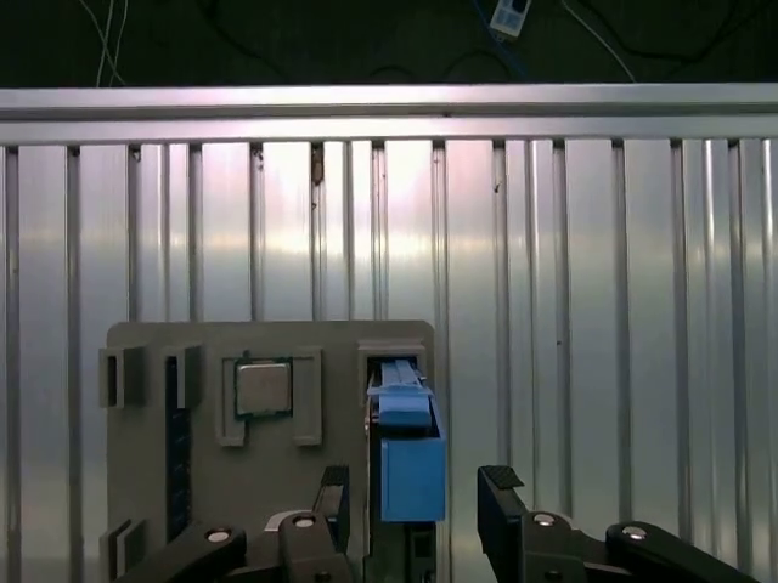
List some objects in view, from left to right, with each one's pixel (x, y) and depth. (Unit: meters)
- square metal chip: [263, 388]; 0.295 m
- gray plastic board: [275, 405]; 0.296 m
- blue plastic block: [413, 476]; 0.154 m

